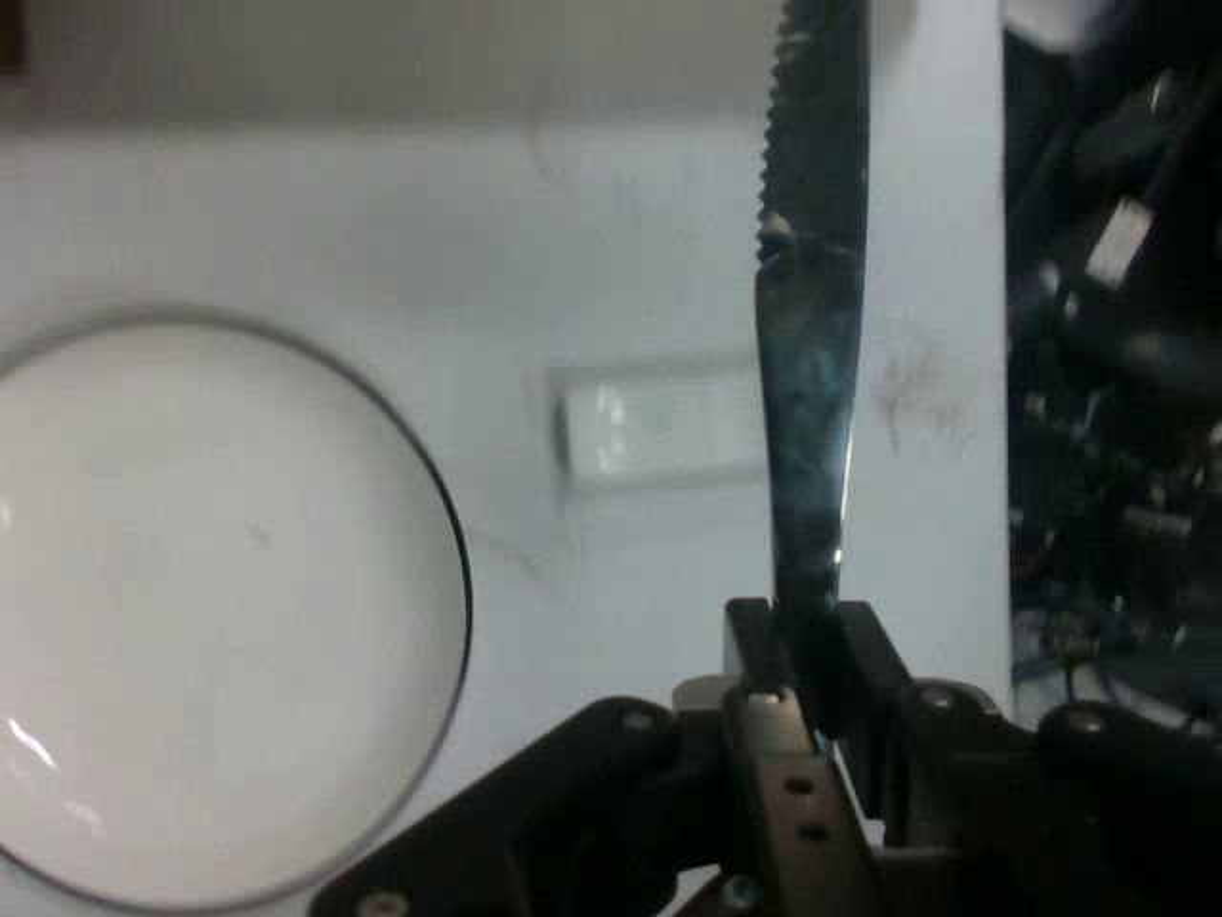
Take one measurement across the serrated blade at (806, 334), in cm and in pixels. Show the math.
Physical size ≈ 1.5 cm
Endpoints: (758, 333), (859, 337)
Apparent size = sqrt((859 - 758)^2 + (337 - 333)^2) = 101 px
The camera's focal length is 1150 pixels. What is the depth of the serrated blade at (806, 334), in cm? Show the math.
Depth = focal length * physical size / apparent size = 1150 * 1.5 / 101 = 17.1 cm
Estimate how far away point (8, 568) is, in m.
0.366
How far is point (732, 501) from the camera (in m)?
0.377
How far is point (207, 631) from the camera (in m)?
0.373
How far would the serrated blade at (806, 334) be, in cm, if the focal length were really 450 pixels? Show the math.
Depth = focal length * physical size / apparent size = 450 * 1.5 / 101 = 6.7 cm
